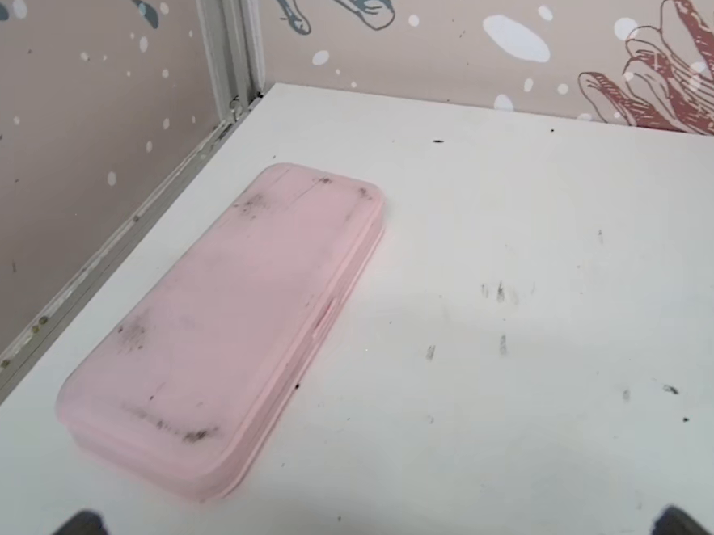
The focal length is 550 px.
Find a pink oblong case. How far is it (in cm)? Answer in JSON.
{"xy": [174, 400], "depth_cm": 24.0}
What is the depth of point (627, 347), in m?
0.294
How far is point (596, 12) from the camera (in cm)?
46.5
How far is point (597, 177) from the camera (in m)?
0.413
